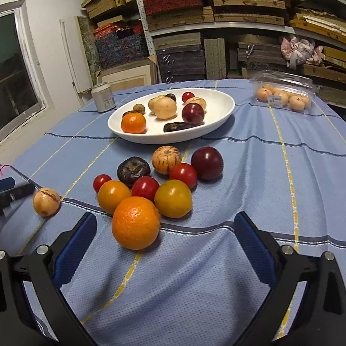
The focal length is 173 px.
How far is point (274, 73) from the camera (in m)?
0.349
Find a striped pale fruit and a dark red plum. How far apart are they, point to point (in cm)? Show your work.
Striped pale fruit: at (167, 159), depth ≈ 20.5 cm
Dark red plum: at (207, 162), depth ≈ 18.9 cm
Gap in the image plane ≈ 4.5 cm
Depth gap = 20.5 − 18.9 = 1.6 cm
Distance = √(gap in the image plane² + depth gap²) = √(4.5² + 1.6²) = 4.8 cm
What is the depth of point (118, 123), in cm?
34.3
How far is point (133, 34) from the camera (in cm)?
122.2
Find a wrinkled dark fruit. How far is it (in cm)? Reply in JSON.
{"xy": [134, 171], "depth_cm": 21.2}
